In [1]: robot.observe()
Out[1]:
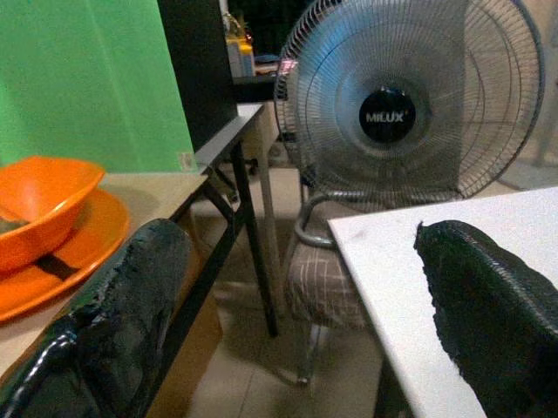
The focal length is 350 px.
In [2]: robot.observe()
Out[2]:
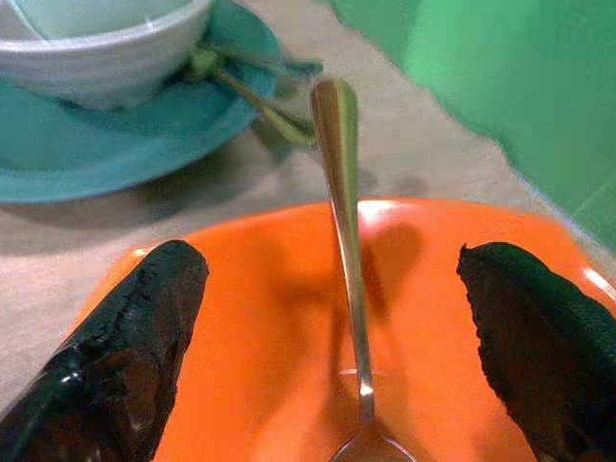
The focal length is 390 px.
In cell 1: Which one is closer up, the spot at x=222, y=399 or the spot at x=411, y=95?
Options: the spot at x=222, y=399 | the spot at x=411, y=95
the spot at x=411, y=95
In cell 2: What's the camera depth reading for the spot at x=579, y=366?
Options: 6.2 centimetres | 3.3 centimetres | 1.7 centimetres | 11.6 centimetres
6.2 centimetres
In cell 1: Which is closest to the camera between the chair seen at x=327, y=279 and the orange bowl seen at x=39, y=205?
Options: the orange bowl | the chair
the orange bowl
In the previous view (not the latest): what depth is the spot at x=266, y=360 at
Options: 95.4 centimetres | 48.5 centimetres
95.4 centimetres
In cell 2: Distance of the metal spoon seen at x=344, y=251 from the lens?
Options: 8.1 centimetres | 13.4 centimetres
13.4 centimetres
